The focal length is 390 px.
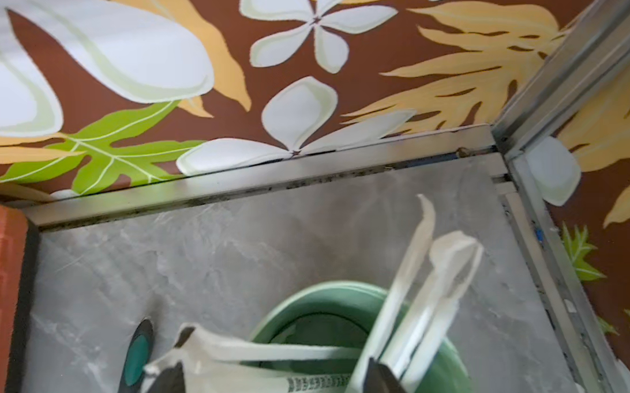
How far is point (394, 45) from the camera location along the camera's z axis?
27.9 cm

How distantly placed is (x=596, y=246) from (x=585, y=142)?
0.283 ft

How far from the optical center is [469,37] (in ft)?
0.958

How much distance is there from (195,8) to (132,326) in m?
0.245

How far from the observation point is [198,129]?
1.037ft

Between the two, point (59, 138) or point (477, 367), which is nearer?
point (59, 138)

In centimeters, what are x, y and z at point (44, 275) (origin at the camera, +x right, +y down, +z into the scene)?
(-24.3, 6.6, 32.3)

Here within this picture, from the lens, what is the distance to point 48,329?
31.0 cm

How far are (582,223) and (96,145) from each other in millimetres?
436

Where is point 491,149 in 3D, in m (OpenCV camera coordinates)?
(0.174, -0.046, 0.415)

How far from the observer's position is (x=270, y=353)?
17.0cm

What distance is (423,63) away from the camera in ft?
1.007

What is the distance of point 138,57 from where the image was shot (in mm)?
229

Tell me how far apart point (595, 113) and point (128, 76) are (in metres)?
0.370

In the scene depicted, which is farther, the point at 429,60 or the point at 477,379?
the point at 477,379

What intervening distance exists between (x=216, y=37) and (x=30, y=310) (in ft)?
0.888

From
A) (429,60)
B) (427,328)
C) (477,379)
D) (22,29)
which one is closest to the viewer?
(427,328)

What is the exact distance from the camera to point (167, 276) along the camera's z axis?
0.332 meters

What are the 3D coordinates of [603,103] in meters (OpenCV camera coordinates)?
(0.229, -0.072, 0.342)

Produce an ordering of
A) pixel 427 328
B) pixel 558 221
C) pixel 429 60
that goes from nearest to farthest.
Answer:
pixel 427 328, pixel 429 60, pixel 558 221

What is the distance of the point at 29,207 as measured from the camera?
0.357m

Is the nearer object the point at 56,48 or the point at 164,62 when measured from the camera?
the point at 56,48

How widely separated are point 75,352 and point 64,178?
0.144m
